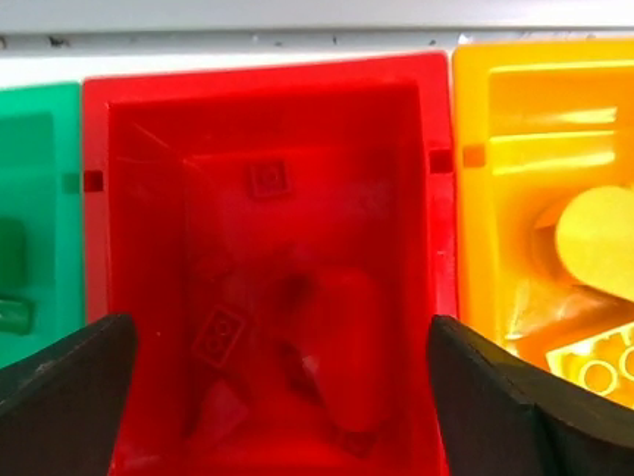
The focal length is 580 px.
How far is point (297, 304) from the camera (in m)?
0.249
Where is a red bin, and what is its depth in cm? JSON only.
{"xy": [269, 207], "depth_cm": 25.5}
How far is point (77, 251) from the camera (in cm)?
18.8
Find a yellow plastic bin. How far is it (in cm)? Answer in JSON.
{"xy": [611, 156], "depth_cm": 23.7}
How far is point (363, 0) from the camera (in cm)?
27.9
